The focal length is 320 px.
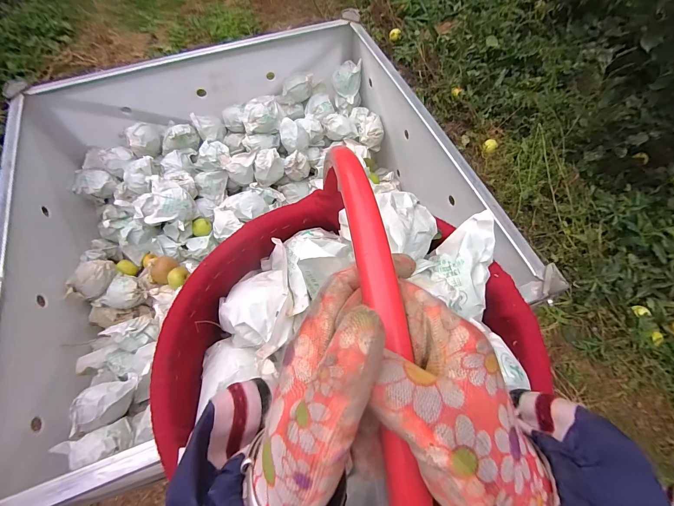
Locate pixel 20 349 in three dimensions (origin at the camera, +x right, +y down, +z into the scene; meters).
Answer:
(-0.604, 0.183, 0.610)

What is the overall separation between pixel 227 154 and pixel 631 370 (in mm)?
1677

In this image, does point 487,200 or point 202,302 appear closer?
point 202,302

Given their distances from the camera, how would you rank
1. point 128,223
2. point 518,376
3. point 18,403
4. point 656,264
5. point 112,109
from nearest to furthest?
point 518,376 → point 18,403 → point 128,223 → point 112,109 → point 656,264

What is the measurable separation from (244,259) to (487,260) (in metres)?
0.287

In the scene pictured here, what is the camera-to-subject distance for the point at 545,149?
1.468 m

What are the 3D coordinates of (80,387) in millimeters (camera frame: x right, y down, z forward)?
(-595, 312, 740)

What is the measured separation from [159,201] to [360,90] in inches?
30.78

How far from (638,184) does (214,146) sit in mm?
2022

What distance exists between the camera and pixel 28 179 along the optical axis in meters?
0.791

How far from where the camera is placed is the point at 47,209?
83.6cm

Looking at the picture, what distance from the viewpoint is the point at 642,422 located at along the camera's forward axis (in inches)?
46.26

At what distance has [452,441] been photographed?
0.111 meters

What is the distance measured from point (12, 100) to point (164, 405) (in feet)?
3.304

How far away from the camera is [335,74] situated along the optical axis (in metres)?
1.127

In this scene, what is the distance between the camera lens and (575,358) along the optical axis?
4.105 ft

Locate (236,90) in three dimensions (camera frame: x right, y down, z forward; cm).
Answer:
(-34.6, -55.8, 109.6)

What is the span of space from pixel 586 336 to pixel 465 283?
1317 millimetres

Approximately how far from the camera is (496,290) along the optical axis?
36.1 centimetres

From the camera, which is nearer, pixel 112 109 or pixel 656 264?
pixel 112 109

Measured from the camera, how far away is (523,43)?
2.089 metres

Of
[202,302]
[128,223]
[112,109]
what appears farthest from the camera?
[112,109]

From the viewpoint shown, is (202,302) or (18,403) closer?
(202,302)
